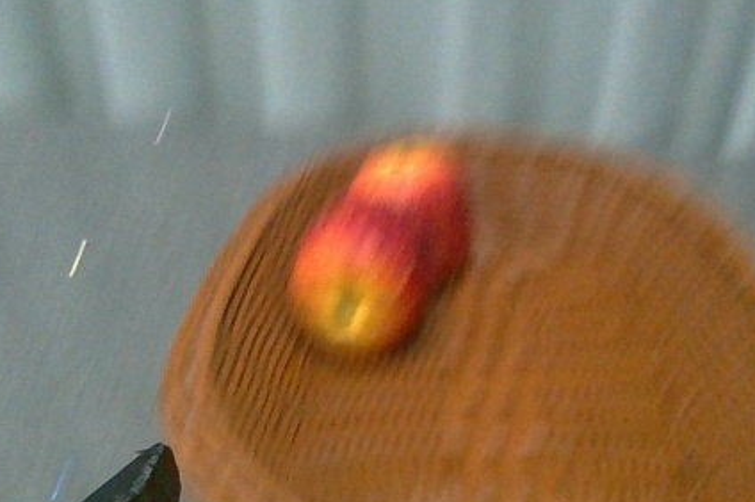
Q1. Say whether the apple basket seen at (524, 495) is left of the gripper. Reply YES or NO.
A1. NO

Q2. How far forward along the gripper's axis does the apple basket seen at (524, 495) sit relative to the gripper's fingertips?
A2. Something like 11.7 cm.

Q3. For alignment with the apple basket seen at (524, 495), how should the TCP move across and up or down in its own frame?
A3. Go 3.9 cm right and 12.5 cm down.

